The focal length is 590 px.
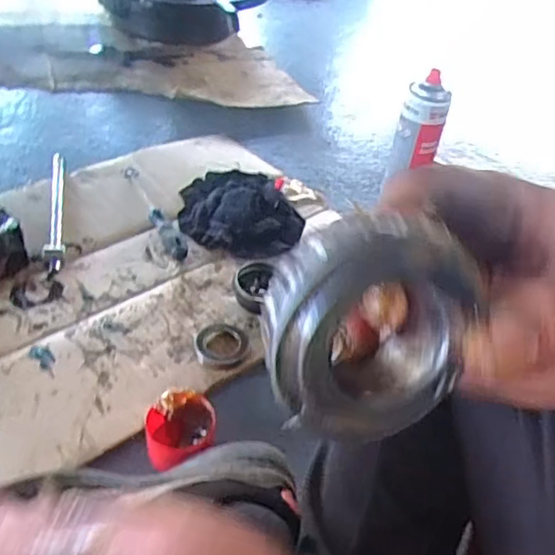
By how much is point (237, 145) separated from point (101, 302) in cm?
43.0

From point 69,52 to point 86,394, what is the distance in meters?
0.87

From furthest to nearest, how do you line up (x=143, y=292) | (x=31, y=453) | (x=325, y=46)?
(x=325, y=46)
(x=143, y=292)
(x=31, y=453)

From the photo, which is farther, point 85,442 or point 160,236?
point 160,236

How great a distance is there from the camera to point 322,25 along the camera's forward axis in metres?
1.54

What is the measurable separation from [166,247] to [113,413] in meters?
0.26

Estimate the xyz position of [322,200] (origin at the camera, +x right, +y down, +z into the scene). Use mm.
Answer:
(71, -120, 927)

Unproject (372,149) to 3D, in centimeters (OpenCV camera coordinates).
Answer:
(17.2, -23.1, 107.4)

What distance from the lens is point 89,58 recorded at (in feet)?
3.92

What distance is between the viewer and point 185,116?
107.8 cm

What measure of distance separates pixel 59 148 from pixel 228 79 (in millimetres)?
388

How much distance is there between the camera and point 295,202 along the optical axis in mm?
908

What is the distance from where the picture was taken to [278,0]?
1.56 metres

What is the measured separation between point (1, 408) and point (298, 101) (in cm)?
75.5

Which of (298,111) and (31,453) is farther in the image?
(298,111)

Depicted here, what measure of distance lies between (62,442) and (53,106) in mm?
701

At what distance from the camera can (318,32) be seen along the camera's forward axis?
4.886 feet

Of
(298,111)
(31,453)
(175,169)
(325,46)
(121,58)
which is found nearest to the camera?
(31,453)

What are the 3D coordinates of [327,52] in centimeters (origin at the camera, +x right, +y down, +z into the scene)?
(12.4, -56.0, 147.6)

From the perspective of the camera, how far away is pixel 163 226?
2.655ft

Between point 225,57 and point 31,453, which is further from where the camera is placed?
point 225,57

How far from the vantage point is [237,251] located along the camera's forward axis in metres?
0.80

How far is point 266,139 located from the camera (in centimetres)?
105.7
